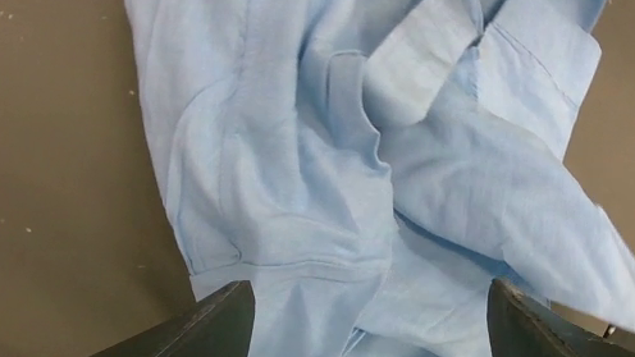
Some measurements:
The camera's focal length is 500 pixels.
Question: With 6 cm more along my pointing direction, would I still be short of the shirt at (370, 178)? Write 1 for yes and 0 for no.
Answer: 1

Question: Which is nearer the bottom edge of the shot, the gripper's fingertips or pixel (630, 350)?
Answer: pixel (630, 350)

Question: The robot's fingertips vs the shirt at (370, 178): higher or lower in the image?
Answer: lower

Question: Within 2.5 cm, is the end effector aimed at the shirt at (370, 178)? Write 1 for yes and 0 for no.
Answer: 0

